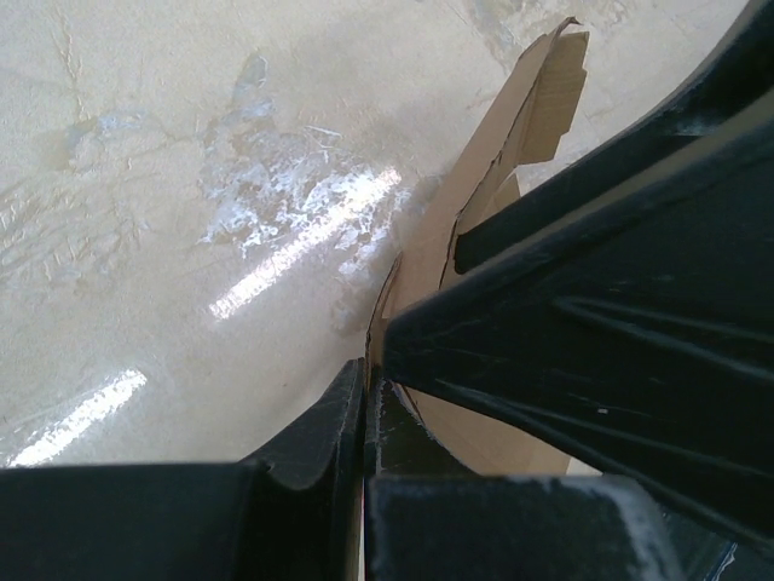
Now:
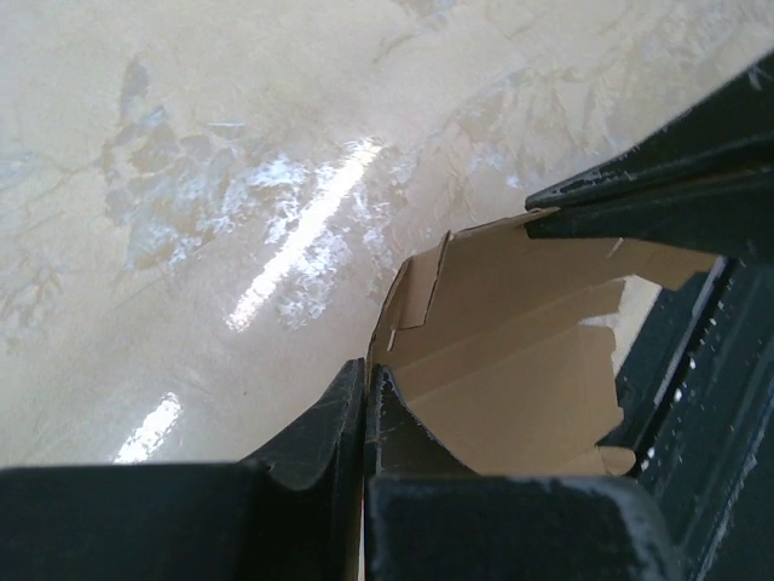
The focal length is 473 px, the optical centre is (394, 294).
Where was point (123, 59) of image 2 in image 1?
[247, 49]
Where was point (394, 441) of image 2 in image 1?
on the gripper
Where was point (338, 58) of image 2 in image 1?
[436, 97]
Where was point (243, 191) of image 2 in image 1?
[326, 195]
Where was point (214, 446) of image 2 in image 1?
[245, 428]
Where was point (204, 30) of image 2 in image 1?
[325, 42]
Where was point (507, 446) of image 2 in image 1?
hidden
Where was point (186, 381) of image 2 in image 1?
[233, 360]
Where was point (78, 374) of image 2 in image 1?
[134, 329]
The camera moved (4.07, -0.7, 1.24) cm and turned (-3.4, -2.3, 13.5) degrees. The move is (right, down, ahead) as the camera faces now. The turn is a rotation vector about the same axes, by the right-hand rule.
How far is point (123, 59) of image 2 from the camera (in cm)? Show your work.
Same point in image 1: (247, 49)
Lens distortion: small
Corrected for the turn = (247, 49) rotated by (3.4, 2.3, -13.5) degrees = (206, 56)
Parallax in x = 206 - 123 = 83 px
Pixels from centre = 206 - 394 = -188 px
Depth = (focal length · move right - pixels from centre · move ahead) / parallax = (473 · 4.07 - (-188) · 1.24) / 83 = (1925.11 - (-233.12)) / 83 = 2158.23 / 83 = 26.0 cm
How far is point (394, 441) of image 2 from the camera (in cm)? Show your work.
Same point in image 1: it moves with the camera, so can't triangulate
Depth ≈ 8.6 cm
